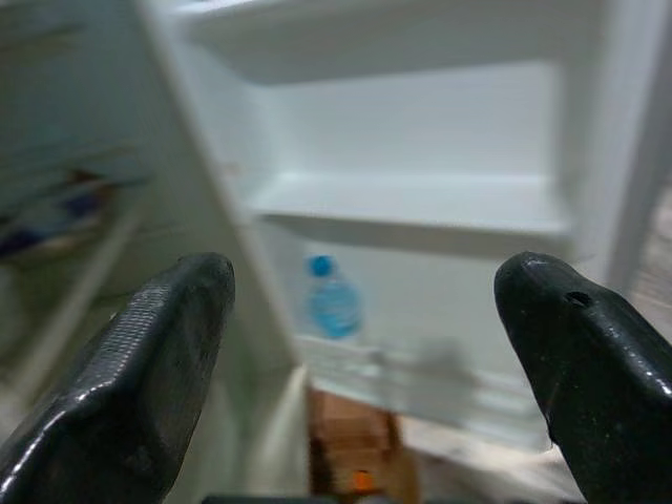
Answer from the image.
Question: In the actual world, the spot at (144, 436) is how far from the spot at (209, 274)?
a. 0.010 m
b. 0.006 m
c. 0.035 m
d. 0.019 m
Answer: c. 0.035 m

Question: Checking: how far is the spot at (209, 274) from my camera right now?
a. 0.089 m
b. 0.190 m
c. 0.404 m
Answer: a. 0.089 m

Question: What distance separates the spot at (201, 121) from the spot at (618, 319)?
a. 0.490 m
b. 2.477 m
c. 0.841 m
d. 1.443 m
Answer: a. 0.490 m

